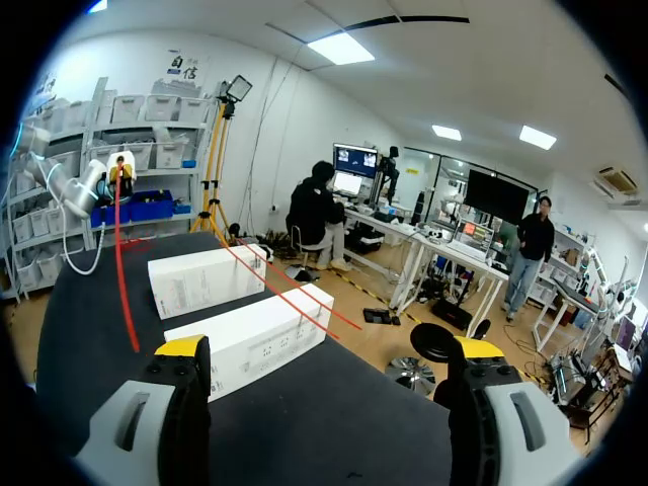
Which is further off, point (311, 367) or the blocks @ (208, 278)?
blocks @ (208, 278)
farther from camera: point (424, 153) or point (235, 267)?
point (424, 153)
Pick the nearer of point (257, 298) and point (306, 175).
point (257, 298)
